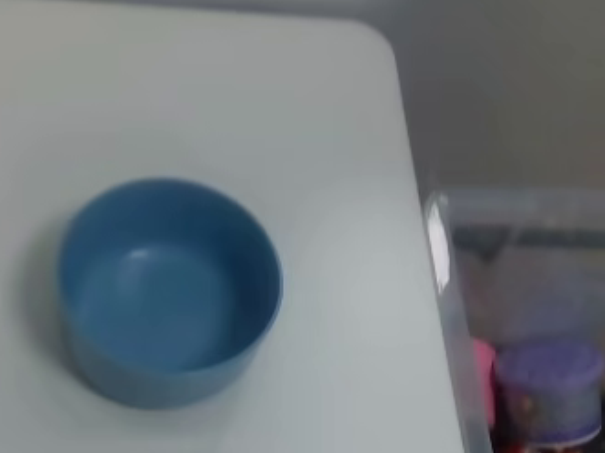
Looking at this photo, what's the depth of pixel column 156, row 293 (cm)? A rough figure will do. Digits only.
58
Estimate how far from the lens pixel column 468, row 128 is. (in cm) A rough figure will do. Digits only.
90
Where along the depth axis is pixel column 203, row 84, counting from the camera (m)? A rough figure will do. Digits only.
0.68
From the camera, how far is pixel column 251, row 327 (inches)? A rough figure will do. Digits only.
22
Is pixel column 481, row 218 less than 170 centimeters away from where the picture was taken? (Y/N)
Y
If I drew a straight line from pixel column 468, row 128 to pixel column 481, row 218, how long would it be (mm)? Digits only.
225
